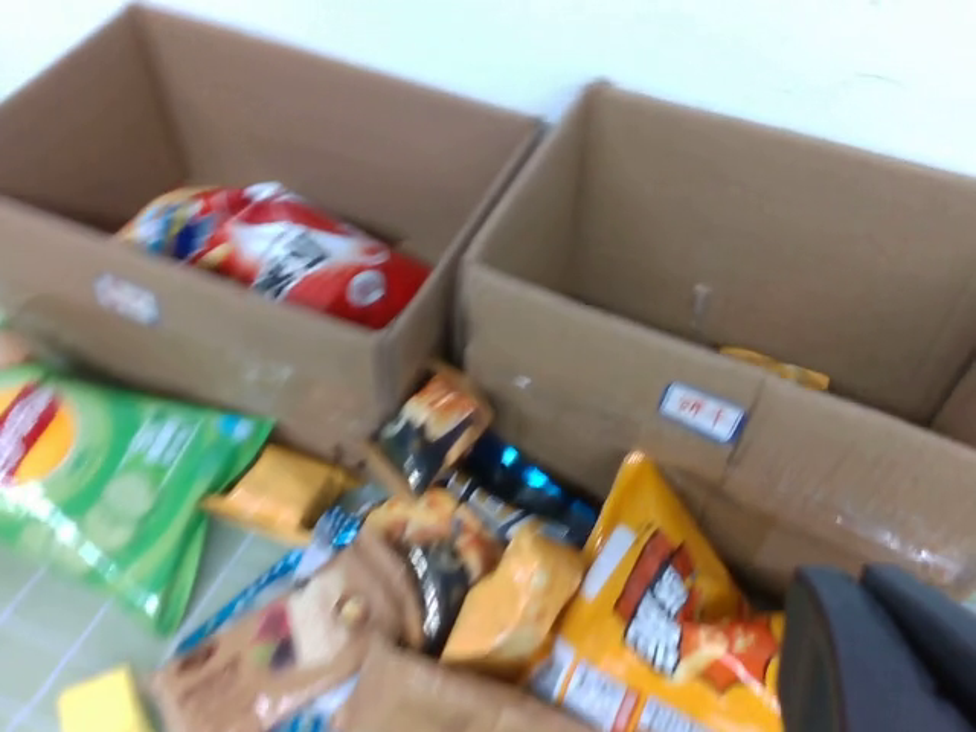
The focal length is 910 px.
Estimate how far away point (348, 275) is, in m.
0.582
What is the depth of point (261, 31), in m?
0.638
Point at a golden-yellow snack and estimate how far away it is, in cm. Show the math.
Position in the image: (279, 499)
Opposite edges: (264, 532), (296, 452)
Span in pixels = sqrt((296 - 264)^2 + (532 - 452)^2) = 86 px
True span: about 5.4 cm
Depth = focal length * true span / span in pixels = 910 * 5.4 / 86 = 57.1 cm
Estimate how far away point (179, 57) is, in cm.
67.4
